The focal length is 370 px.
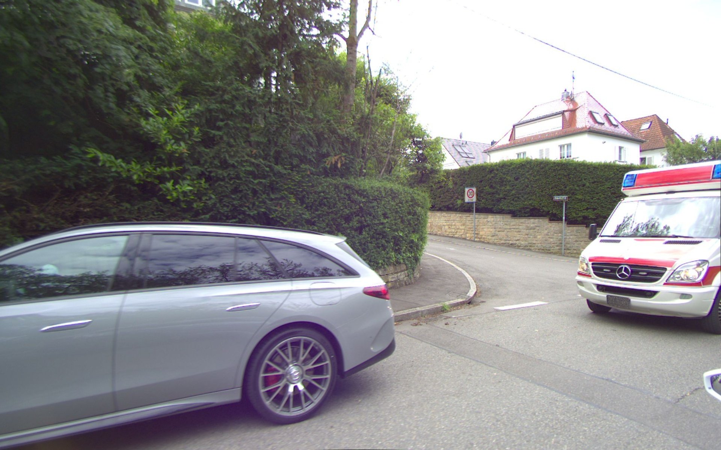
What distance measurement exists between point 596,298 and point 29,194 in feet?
29.8

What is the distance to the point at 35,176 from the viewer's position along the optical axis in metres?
5.11

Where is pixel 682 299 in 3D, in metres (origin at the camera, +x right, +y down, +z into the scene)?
(4.67, 1.01, 5.41)

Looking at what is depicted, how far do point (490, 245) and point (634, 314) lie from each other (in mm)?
13580

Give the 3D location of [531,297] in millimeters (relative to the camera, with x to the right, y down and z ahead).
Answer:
(3807, 1522, 8383)

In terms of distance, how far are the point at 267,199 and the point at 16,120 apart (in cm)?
422

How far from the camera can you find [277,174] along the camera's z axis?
674cm

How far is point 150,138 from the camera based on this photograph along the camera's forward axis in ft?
19.2

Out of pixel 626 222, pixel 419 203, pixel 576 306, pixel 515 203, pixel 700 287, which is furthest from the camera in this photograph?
pixel 515 203

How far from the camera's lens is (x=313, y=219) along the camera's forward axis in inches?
265

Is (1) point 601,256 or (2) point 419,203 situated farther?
(2) point 419,203

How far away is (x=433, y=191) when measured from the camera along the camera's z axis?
24901mm

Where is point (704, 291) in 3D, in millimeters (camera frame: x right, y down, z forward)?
(4998, 892, 5415)

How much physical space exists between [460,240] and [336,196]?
53.3 feet

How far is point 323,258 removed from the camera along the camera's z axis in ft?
10.5

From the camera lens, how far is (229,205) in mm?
6061

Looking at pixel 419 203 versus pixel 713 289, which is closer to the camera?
pixel 713 289

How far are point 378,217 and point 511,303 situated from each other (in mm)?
3235

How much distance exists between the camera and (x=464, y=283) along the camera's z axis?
964 centimetres

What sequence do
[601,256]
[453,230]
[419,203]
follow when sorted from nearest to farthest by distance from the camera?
[601,256] < [419,203] < [453,230]

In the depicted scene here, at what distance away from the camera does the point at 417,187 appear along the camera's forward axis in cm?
1011

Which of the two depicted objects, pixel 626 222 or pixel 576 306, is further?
pixel 626 222

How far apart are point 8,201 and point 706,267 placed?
10.8m
